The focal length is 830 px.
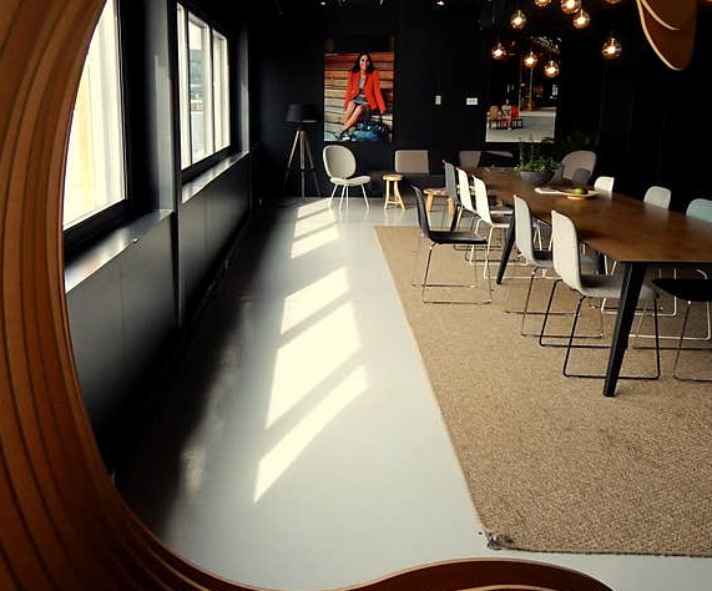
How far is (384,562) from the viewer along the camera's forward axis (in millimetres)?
3065

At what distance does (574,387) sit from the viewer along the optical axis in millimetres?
5074

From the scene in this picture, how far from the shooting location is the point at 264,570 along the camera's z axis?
297cm

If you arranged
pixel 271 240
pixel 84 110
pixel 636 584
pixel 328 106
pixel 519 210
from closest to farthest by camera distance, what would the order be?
pixel 636 584 → pixel 84 110 → pixel 519 210 → pixel 271 240 → pixel 328 106

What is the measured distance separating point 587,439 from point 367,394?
4.09ft

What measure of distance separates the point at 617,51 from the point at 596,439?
699cm

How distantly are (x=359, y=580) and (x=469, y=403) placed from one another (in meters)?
1.95

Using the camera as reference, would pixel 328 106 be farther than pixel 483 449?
Yes

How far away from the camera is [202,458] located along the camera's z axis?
3.93 m

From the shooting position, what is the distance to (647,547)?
128 inches

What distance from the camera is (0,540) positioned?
1300 mm

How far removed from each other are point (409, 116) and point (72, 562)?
13.4 meters

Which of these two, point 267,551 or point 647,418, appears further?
point 647,418

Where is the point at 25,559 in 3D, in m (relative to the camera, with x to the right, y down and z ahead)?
(-0.57, 0.45, 1.38)

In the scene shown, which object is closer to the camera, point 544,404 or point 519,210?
point 544,404

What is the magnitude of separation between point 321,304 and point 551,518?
375 cm

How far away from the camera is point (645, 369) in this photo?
5.40 m

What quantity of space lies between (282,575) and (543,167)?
633cm

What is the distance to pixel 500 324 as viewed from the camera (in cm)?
643

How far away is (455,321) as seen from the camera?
21.3 feet

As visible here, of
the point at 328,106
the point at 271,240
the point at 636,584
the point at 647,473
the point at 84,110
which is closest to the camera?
the point at 636,584

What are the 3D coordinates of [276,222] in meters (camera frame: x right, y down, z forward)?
(-1.13, -1.03, 11.70)

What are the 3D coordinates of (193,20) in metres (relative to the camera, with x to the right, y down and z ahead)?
(-1.68, -2.85, 8.52)
